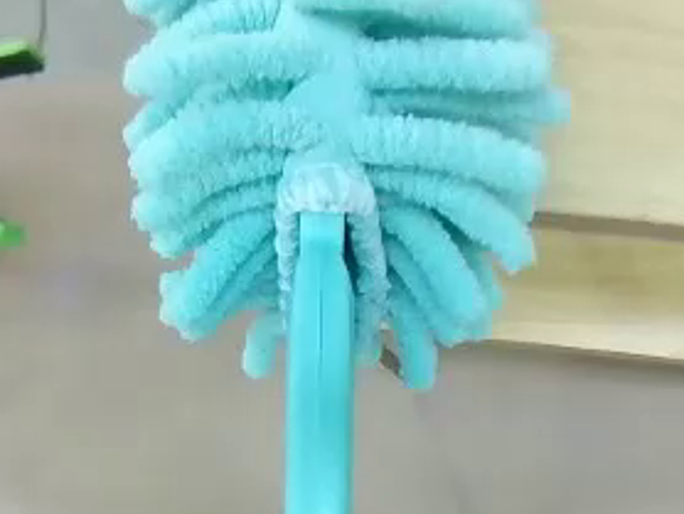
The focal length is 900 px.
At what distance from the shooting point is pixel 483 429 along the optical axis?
1.718 ft

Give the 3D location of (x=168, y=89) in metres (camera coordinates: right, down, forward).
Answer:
(-0.025, -0.026, 0.132)

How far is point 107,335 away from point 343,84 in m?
0.53

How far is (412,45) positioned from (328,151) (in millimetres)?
21

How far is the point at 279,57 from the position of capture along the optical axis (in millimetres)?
128

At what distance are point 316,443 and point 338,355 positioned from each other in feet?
0.04

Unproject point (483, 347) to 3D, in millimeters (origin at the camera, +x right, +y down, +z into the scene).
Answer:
(86, 53, 536)

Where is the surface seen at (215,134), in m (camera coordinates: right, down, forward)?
(-0.018, -0.018, 0.128)

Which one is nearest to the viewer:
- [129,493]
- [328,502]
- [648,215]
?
[328,502]

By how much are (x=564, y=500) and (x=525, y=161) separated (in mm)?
407

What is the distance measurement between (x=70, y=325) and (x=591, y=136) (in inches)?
20.11

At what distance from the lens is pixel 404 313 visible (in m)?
0.14

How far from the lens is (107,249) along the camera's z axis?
0.64 m

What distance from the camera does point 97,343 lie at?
2.056 ft

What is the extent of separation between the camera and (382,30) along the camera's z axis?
0.13m

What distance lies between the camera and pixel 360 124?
5.03 inches

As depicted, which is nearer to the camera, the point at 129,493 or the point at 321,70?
the point at 321,70

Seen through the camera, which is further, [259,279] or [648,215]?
[648,215]

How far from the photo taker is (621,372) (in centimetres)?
50.4

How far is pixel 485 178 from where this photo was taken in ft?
0.43

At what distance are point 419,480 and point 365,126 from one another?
432 mm

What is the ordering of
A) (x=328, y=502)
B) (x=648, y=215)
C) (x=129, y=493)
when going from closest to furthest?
(x=328, y=502) → (x=648, y=215) → (x=129, y=493)
